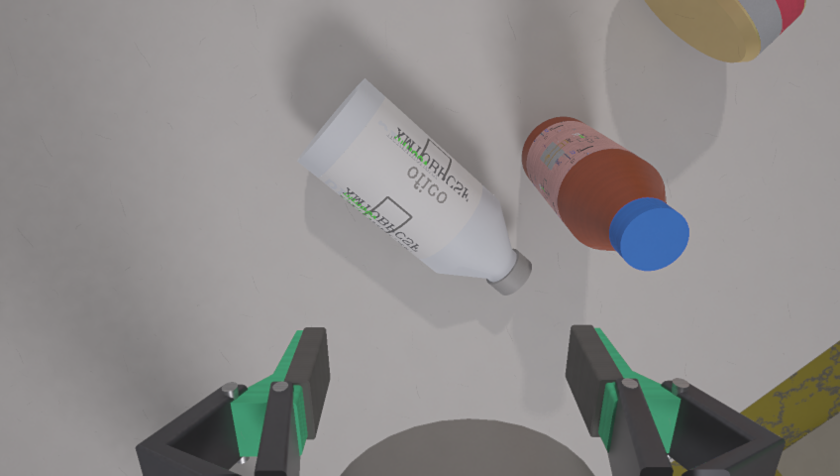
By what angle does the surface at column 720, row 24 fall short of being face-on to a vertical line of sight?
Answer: 90 deg
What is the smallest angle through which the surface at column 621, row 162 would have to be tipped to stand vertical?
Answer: 24 deg
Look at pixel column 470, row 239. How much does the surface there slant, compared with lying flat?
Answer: 12 deg
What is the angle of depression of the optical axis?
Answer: 66 deg
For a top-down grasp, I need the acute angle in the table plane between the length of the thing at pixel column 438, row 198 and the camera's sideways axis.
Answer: 43 deg
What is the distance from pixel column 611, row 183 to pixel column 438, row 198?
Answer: 10 cm
